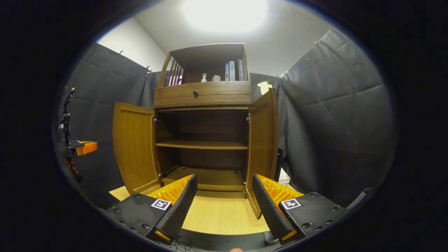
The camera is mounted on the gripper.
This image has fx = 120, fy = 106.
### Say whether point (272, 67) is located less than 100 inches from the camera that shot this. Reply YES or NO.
YES

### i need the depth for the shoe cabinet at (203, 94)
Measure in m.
Maybe 0.558 meters.

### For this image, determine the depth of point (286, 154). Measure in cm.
112.4 centimeters.

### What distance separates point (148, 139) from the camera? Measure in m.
Estimated at 0.536 meters.

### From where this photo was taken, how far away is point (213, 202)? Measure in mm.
Approximately 529 millimeters.

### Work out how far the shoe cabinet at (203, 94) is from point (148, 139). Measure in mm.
The distance is about 426 millimeters.

